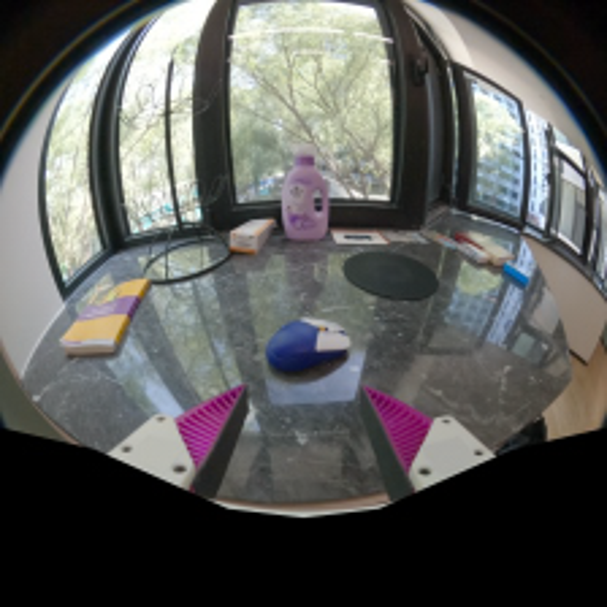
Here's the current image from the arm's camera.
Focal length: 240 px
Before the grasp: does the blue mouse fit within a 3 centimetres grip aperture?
no
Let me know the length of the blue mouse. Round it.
11 centimetres
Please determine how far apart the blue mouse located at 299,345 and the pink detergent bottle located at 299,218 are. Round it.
44 centimetres
